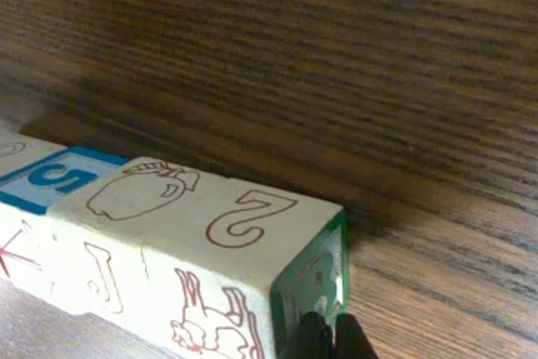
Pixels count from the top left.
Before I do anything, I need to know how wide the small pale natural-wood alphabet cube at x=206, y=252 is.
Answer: 0.039 m
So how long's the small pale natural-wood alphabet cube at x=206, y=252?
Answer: 0.068 m
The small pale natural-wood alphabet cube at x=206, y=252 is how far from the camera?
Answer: 0.091 m
